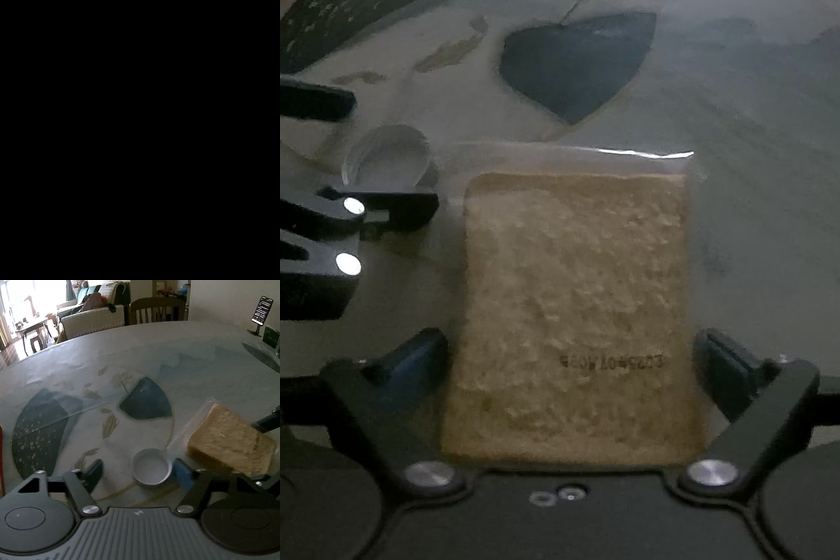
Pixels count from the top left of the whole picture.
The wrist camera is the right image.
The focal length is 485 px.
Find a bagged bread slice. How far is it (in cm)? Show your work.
Pixel: (577, 319)
Opposite edges: (463, 318), (687, 322)
Span in pixels = sqrt((687 - 463)^2 + (322 - 318)^2) = 224 px
Physical span: about 6.7 cm
Depth = focal length * physical span / span in pixels = 485 * 6.7 / 224 = 14.5 cm
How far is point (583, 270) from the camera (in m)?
0.148
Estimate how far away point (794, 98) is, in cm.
22.0
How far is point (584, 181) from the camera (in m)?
0.164
